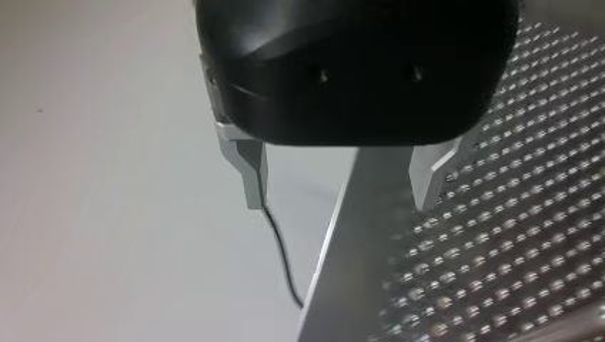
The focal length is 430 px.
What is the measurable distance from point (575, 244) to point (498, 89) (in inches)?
6.37

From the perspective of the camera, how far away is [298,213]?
0.35m

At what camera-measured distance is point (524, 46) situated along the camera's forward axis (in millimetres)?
452

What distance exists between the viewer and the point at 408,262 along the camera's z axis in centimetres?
33.0

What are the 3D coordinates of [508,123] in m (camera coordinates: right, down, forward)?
(0.185, -0.057, 0.401)

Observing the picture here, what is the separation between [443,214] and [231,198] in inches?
7.11

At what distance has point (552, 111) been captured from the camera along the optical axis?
1.350ft

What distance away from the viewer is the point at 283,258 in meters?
0.33

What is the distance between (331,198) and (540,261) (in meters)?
0.17

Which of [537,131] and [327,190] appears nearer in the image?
[327,190]

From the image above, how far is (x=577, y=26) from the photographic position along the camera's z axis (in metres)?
0.47

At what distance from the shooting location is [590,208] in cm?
36.2

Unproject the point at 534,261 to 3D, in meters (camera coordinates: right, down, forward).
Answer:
(0.175, 0.059, 0.336)

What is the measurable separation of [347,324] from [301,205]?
0.10m

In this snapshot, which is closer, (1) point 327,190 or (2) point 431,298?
(2) point 431,298

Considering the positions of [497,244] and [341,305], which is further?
[497,244]

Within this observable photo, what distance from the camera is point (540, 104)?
0.41 meters

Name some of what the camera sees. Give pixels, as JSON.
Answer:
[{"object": "thin dark wire", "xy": [284, 257]}]
